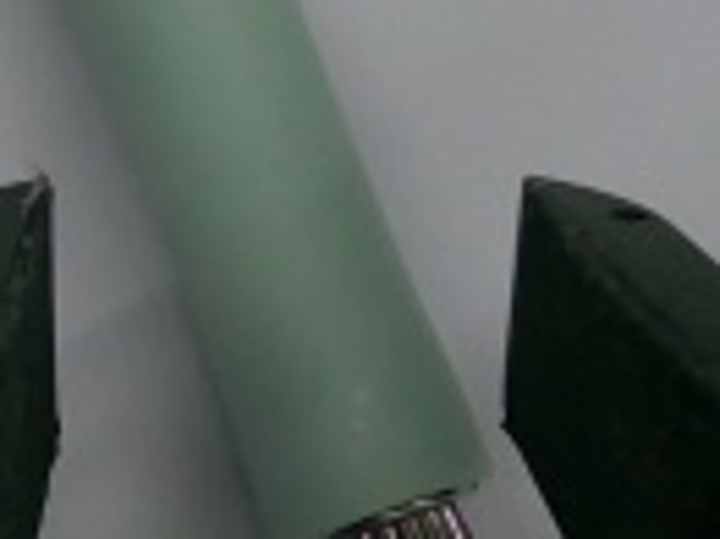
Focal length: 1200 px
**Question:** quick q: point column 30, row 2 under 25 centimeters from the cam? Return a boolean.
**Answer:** true

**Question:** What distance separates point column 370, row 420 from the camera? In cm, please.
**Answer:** Depth: 11.0 centimeters.

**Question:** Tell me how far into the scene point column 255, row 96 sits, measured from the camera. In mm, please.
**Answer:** Roughly 117 millimeters.

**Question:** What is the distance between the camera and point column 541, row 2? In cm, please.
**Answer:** I'd say 15.4 centimeters.

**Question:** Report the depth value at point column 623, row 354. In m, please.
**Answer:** Estimated at 0.086 meters.

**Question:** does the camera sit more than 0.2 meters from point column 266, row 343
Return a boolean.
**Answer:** false

